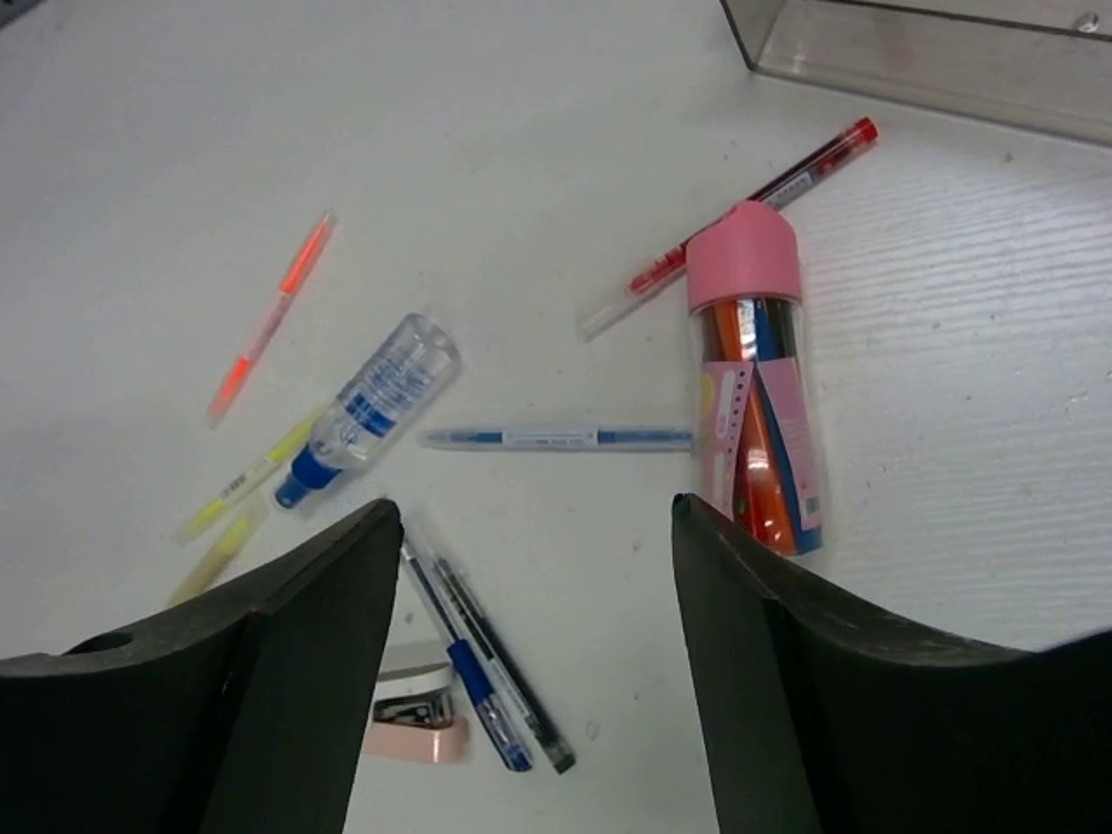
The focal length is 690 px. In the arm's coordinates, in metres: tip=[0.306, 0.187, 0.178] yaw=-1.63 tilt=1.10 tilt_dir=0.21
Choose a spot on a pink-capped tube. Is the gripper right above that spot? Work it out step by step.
Pink-capped tube: at (751, 400)
Going straight down, the gripper lands at: (720, 517)
Offset right in the picture ≈ 0.025 m
Offset up in the picture ≈ 0.040 m
Picture right, in the arm's axes = (cos(yaw), sin(yaw)) = (cos(-1.63), sin(-1.63)) = (-0.059, -0.998)
Picture up, in the arm's axes = (-sin(yaw), cos(yaw)) = (0.998, -0.059)
Move = offset right × picture right + offset up × picture up = 0.025 × (-0.059, -0.998) + 0.040 × (0.998, -0.059) = (0.038, -0.027) m
Goal = tip + move = (0.306, 0.187) + (0.038, -0.027) = (0.344, 0.160) m
Length of the move = √(0.038² + (-0.027)²) = 0.047 m
Lined up (within 0.02 m)? 0.047 ≥ 0.02, so no
